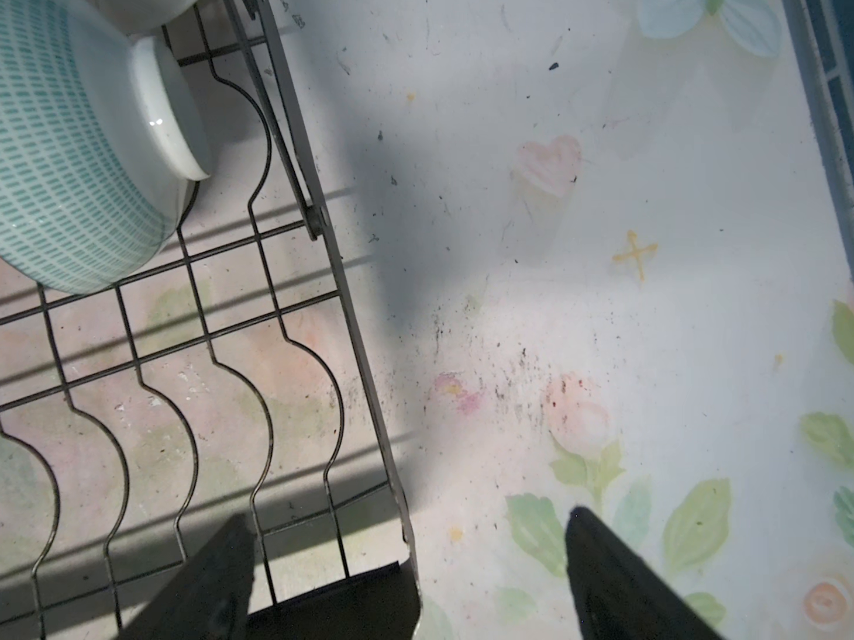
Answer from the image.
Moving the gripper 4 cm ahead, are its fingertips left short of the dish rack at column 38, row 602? yes
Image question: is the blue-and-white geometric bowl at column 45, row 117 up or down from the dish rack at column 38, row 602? up
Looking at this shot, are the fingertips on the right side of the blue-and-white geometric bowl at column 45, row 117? yes
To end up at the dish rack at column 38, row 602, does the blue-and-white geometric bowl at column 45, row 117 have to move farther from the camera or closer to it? farther
